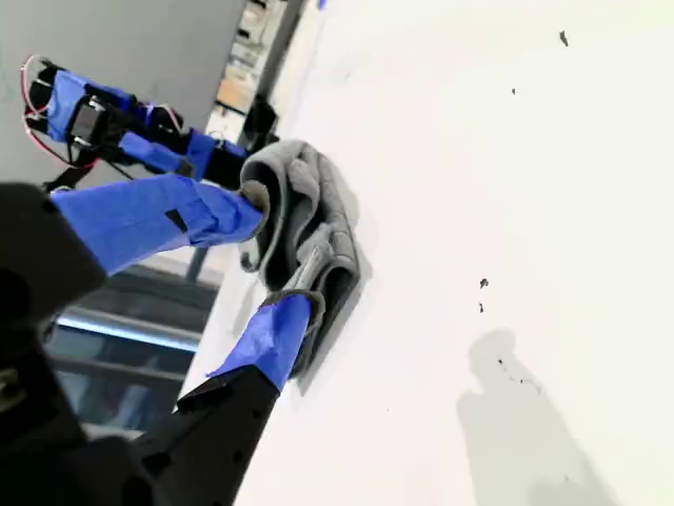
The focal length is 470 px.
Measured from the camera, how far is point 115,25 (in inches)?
20.88

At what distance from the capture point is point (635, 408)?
0.08m

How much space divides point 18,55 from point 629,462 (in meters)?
0.64

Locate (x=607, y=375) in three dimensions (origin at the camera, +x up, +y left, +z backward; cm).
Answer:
(-2.2, -4.7, -8.5)

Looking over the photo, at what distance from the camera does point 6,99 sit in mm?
529

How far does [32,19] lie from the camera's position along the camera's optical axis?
50.3 cm

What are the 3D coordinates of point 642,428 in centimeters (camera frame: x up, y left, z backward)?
(-2.8, -4.9, -7.7)

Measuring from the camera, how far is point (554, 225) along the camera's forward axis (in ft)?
0.35

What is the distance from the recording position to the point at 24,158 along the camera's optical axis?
1.849 ft

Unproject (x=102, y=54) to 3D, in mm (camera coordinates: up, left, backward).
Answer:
(224, 269, -540)

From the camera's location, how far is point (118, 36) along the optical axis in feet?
1.76

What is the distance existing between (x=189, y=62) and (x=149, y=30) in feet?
0.17

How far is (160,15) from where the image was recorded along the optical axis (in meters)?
0.54

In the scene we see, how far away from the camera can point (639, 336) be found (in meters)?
0.08
